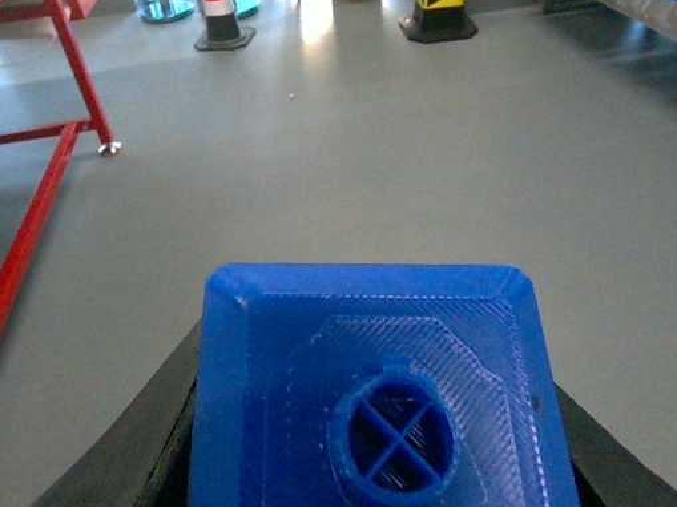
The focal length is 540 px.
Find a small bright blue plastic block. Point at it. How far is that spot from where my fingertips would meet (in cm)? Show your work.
Where the fingertips would meet: pixel (355, 322), depth ≈ 10.0 cm
Small bright blue plastic block: pixel (375, 386), depth ≈ 6.1 cm
Ahead = object depth − fingertip depth = 6.1 − 10.0 = -3.9 cm
Right of the fingertips ≈ -0.1 cm
Down from the fingertips ≈ -0.1 cm
Total distance = √(ahead² + right² + down²) = √((-3.9)² + (-0.1)² + (-0.1)²) = 3.9 cm
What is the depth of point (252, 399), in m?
0.064
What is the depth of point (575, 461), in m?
0.066
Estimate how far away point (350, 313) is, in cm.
6.5
